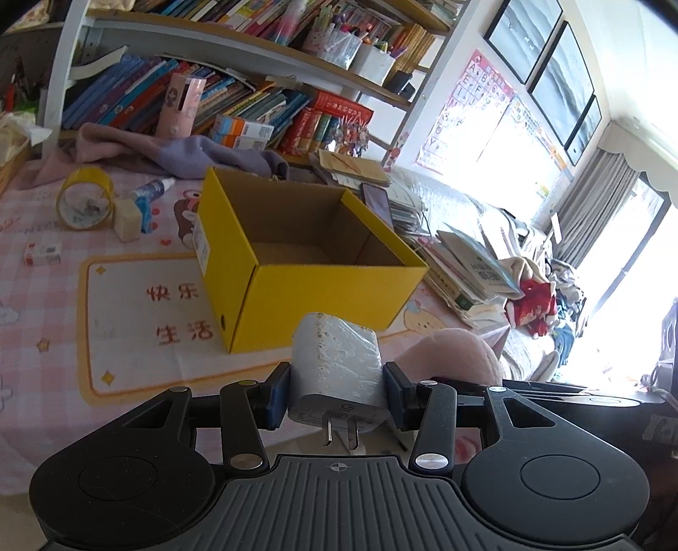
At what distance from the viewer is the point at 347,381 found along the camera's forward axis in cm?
12.6

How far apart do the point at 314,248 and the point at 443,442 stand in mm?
508

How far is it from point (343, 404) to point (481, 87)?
172.0cm

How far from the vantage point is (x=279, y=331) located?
327 mm

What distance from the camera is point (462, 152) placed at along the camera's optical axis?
153.0 cm

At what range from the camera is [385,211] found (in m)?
0.724

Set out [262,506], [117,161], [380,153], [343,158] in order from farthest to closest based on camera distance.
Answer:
[380,153]
[343,158]
[117,161]
[262,506]

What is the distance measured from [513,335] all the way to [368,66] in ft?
4.582

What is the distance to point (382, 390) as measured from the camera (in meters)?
0.131

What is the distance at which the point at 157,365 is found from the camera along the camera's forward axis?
10.32 inches

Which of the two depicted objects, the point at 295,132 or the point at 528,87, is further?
the point at 528,87

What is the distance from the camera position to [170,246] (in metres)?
0.400

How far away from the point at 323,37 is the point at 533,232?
7.965 feet

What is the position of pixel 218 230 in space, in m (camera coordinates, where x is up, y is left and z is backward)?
(0.068, 0.136, -0.328)

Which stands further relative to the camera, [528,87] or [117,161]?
[528,87]

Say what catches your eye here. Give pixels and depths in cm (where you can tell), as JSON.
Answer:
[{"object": "pink plush", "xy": [454, 354], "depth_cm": 20.3}, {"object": "tape roll", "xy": [85, 204], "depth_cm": 34.3}, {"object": "yellow box", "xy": [305, 293], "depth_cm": 30.3}, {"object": "pale block", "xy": [127, 221], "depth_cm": 34.5}, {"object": "small blue bottle", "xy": [151, 189], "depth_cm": 43.2}, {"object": "little red-and-white packet", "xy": [43, 254]}]

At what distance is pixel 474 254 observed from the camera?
685 millimetres

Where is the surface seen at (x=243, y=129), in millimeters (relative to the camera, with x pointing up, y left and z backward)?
(396, 238, -672)
